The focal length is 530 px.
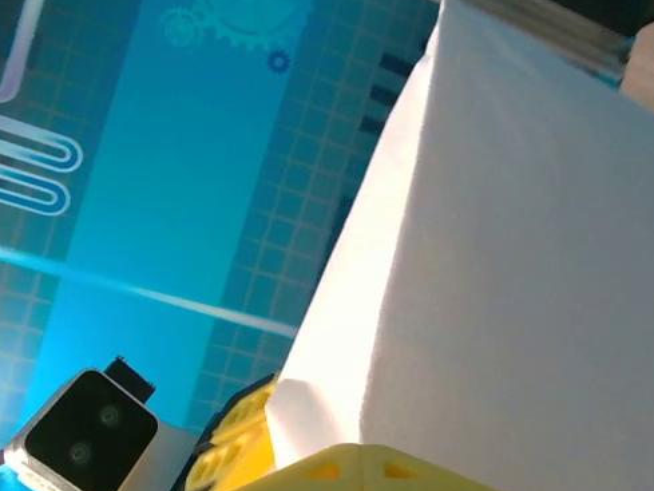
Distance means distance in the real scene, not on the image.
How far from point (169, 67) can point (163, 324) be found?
1.038ft

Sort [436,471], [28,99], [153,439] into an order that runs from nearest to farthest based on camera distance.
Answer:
1. [436,471]
2. [153,439]
3. [28,99]

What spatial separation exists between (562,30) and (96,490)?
30.01 inches

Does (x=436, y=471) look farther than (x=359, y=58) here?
No

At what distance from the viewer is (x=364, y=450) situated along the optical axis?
8.5 centimetres

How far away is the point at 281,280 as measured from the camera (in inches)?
27.24

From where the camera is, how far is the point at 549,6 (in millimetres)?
698

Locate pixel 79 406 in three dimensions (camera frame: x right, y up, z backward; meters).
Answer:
(-0.098, -0.064, -0.209)

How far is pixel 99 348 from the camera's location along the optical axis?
2.165 ft

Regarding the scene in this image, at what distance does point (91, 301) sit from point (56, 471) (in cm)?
50.0

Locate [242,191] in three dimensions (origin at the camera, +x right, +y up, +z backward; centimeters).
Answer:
(-10.7, 6.7, -68.0)

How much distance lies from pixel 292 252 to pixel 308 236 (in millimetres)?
30

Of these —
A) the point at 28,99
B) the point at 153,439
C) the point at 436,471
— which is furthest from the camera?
the point at 28,99

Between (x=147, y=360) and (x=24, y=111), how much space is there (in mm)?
327

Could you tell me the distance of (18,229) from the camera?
0.64 m

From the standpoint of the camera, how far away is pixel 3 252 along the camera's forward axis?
2.089 ft

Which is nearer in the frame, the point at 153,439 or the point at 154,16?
the point at 153,439

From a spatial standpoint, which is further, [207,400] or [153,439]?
[207,400]

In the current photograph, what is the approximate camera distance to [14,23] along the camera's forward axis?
629 mm

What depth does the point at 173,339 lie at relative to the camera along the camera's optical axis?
0.67m

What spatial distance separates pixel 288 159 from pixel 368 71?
0.16 meters

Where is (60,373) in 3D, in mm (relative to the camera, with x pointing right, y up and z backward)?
(-330, -160, -655)

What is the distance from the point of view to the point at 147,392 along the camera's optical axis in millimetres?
233
